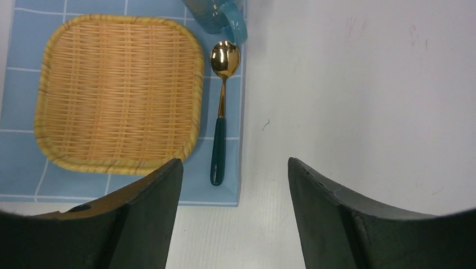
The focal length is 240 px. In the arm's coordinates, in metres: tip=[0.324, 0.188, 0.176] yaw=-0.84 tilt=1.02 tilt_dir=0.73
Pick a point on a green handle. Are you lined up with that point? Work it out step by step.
Green handle: at (217, 170)
Spot straight below the gripper: (234, 165)
Offset right in the image ~ -0.020 m
Offset up in the image ~ -0.006 m
Image right, in the arm's axes = (cos(yaw), sin(yaw)) = (cos(-0.84), sin(-0.84)) = (0.667, -0.745)
Image up, in the arm's axes = (-sin(yaw), cos(yaw)) = (0.745, 0.667)
Move = offset right * image right + offset up * image up = -0.020 * (0.667, -0.745) + (-0.006) * (0.745, 0.667) = (-0.018, 0.011) m
Goal = tip + move = (0.324, 0.188) + (-0.018, 0.011) = (0.306, 0.199) m
Distance to move = sqrt((-0.018)**2 + 0.011**2) = 0.021 m
Lined up (within 0.02 m)? 0.021 >= 0.02, so no
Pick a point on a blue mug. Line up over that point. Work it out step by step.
Blue mug: at (209, 14)
Spot straight below the gripper: (234, 165)
Offset right in the image ~ -0.029 m
Offset up in the image ~ 0.171 m
Image right, in the arm's axes = (cos(yaw), sin(yaw)) = (cos(-0.84), sin(-0.84)) = (0.667, -0.745)
Image up, in the arm's axes = (-sin(yaw), cos(yaw)) = (0.745, 0.667)
Move = offset right * image right + offset up * image up = -0.029 * (0.667, -0.745) + 0.171 * (0.745, 0.667) = (0.108, 0.136) m
Goal = tip + move = (0.324, 0.188) + (0.108, 0.136) = (0.432, 0.324) m
Distance to move = sqrt(0.108**2 + 0.136**2) = 0.174 m
Lined up already (within 0.02 m)? 0.174 >= 0.02, so no
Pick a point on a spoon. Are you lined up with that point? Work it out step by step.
Spoon: at (225, 51)
Spot straight below the gripper: (234, 165)
Offset right in the image ~ -0.011 m
Offset up in the image ~ 0.142 m
Image right, in the arm's axes = (cos(yaw), sin(yaw)) = (cos(-0.84), sin(-0.84)) = (0.667, -0.745)
Image up, in the arm's axes = (-sin(yaw), cos(yaw)) = (0.745, 0.667)
Move = offset right * image right + offset up * image up = -0.011 * (0.667, -0.745) + 0.142 * (0.745, 0.667) = (0.098, 0.103) m
Goal = tip + move = (0.324, 0.188) + (0.098, 0.103) = (0.422, 0.291) m
Distance to move = sqrt(0.098**2 + 0.103**2) = 0.142 m
Lined up (within 0.02 m)? 0.142 >= 0.02, so no
